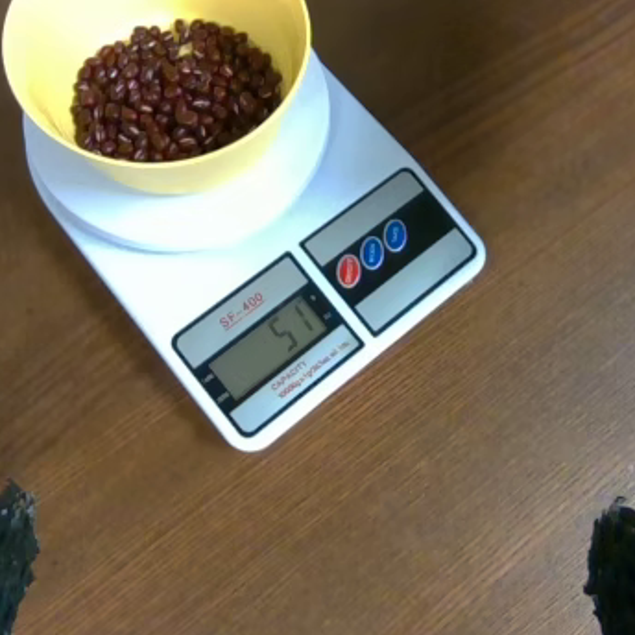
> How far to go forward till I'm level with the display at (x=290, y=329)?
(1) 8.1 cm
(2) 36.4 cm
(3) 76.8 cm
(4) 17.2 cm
4
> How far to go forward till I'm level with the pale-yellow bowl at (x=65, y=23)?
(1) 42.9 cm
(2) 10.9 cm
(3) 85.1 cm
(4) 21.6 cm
4
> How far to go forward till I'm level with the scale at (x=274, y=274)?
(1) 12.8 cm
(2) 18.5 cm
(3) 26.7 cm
2
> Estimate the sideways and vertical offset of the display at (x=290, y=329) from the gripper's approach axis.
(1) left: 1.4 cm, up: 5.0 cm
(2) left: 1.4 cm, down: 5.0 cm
2
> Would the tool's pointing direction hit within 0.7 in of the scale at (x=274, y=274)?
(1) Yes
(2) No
2
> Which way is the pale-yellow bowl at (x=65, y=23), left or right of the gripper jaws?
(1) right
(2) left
2
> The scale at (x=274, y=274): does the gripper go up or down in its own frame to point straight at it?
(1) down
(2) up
1
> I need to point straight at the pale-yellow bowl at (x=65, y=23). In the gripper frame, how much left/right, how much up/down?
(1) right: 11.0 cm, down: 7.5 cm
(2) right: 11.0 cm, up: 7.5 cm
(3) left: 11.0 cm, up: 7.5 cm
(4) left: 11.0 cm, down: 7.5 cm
3
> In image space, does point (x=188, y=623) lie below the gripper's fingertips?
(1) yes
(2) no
1
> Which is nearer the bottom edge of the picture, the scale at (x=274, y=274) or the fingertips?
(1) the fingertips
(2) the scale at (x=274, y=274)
1
